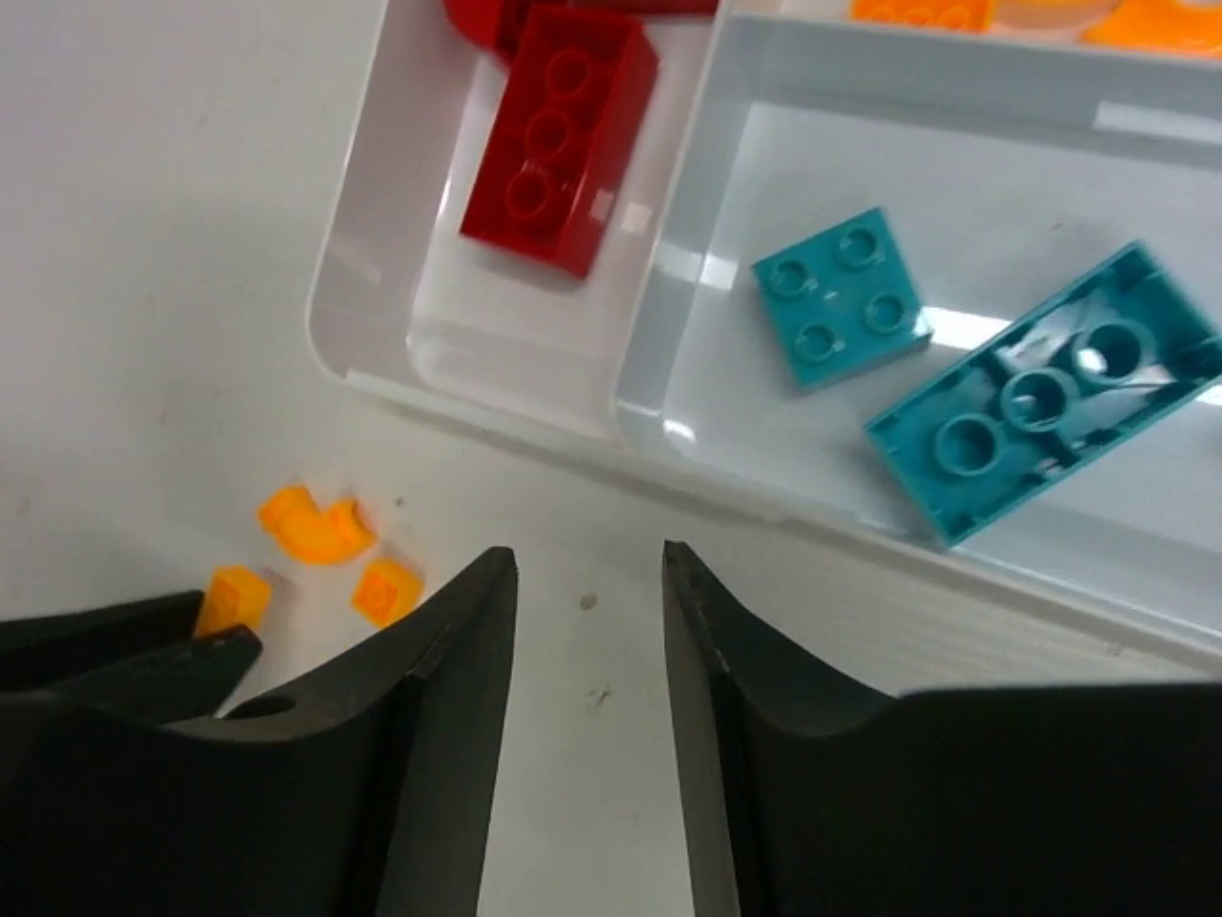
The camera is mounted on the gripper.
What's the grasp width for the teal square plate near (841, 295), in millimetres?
Approx. 31 mm

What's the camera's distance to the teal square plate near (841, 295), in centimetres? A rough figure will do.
Approx. 17 cm

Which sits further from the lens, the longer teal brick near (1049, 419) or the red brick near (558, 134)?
The red brick

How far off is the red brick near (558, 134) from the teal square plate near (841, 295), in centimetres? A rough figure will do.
Approx. 9 cm

